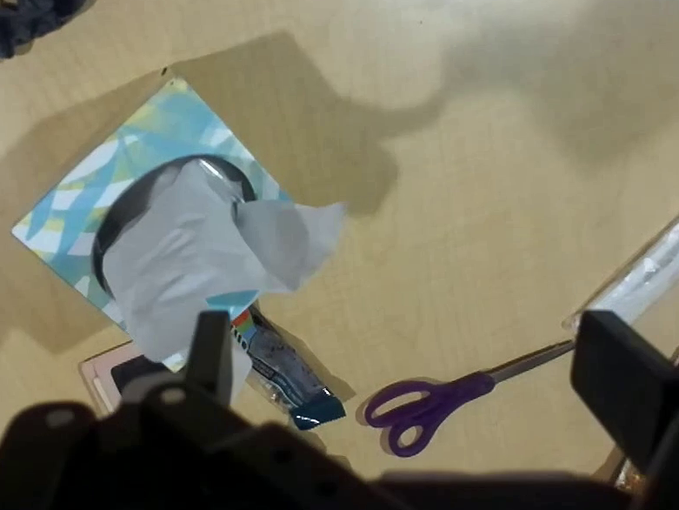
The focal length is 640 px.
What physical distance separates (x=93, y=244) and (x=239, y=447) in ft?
0.795

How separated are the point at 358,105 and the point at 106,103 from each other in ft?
0.566

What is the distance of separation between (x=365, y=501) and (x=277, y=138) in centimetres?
38.8

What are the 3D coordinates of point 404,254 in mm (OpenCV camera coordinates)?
(50, 0, 504)

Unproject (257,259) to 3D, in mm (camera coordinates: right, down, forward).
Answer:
(-36, 2, 275)

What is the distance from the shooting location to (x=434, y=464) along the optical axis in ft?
1.888

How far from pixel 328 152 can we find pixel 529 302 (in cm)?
22.0

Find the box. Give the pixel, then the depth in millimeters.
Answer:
[76, 204], 298 millimeters

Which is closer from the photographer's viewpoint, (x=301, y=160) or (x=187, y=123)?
(x=187, y=123)

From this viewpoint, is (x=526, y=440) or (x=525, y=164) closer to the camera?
(x=525, y=164)

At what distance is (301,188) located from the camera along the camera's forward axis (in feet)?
1.523

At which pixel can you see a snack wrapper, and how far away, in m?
[287,368], 0.487 m

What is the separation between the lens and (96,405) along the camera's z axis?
0.465 meters

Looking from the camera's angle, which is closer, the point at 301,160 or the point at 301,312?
the point at 301,160

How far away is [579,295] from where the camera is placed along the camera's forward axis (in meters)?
0.560

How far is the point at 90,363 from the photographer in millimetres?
452

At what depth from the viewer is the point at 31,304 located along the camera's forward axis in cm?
43.2

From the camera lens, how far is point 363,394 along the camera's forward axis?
533 millimetres

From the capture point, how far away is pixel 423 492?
95 millimetres
